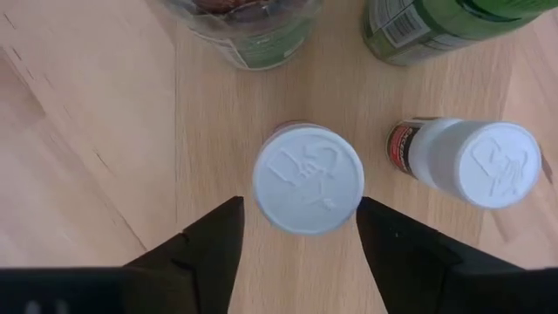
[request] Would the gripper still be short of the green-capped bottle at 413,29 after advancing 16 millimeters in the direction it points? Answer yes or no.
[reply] yes
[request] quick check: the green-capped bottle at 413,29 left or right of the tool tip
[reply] right
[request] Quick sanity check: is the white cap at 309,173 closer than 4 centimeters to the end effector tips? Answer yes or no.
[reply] yes
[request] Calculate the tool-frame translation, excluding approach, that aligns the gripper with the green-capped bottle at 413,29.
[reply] right: 45 millimeters and up: 65 millimeters
